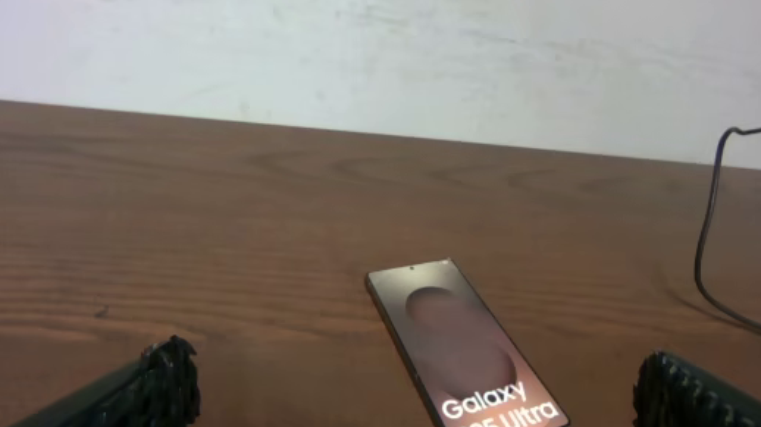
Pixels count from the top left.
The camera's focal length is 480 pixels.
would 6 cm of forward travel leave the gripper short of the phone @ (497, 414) Yes.
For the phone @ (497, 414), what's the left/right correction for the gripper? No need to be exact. Right: 5 cm.
